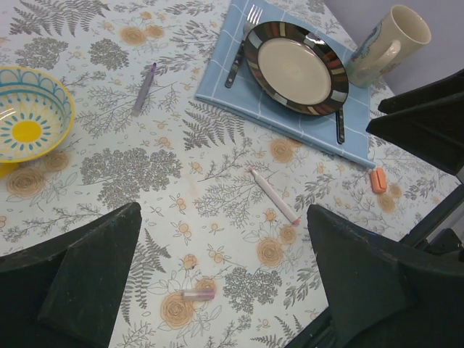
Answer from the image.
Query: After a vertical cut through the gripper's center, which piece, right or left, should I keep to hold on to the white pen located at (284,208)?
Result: right
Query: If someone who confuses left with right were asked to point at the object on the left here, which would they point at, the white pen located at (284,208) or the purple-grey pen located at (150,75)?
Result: the white pen
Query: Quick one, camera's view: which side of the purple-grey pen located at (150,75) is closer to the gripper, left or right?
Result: right
